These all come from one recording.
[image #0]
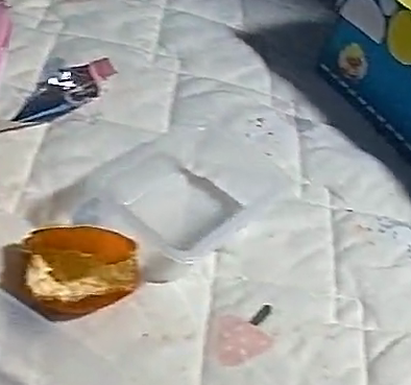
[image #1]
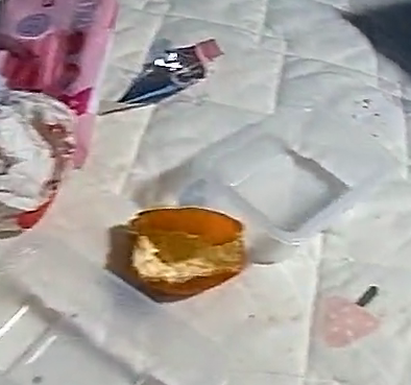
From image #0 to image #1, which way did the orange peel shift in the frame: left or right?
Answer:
right
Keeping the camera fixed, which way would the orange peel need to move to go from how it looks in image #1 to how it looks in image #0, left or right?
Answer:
left
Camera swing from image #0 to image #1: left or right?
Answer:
left
